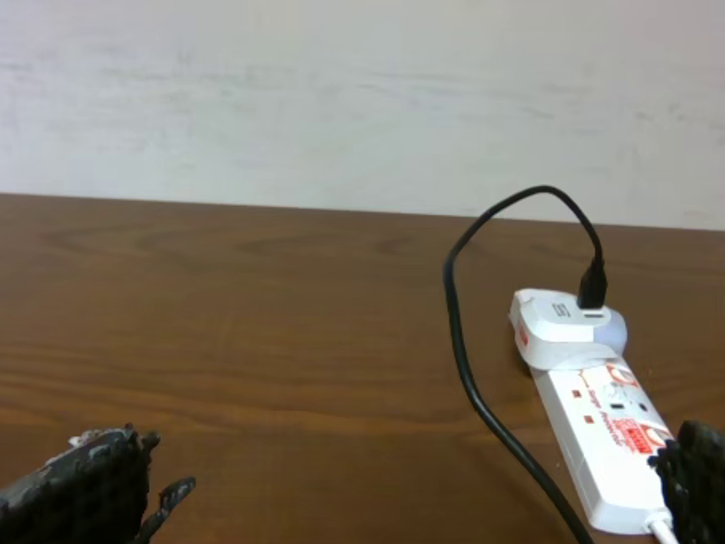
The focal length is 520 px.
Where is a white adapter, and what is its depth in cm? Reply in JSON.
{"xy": [610, 426], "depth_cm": 31.0}
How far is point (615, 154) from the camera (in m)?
0.603
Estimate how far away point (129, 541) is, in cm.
8.9
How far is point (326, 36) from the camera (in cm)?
53.1
